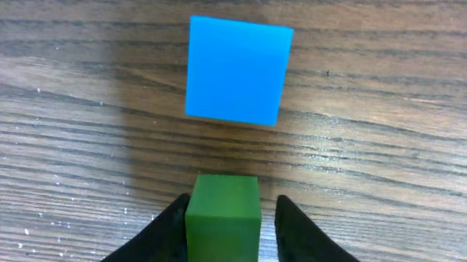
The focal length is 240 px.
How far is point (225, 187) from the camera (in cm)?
9.3
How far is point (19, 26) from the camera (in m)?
0.086
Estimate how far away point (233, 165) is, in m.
0.102
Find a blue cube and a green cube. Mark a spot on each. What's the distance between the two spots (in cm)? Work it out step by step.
Blue cube: pixel (238, 70), depth ≈ 6.2 cm
Green cube: pixel (222, 217), depth ≈ 7.9 cm
Difference in the image plane ≈ 4.5 cm
Depth difference = 7.9 - 6.2 = 1.7 cm
Distance = √(difference in the image plane² + depth difference²) = √(4.5² + 1.7²) = 4.8 cm
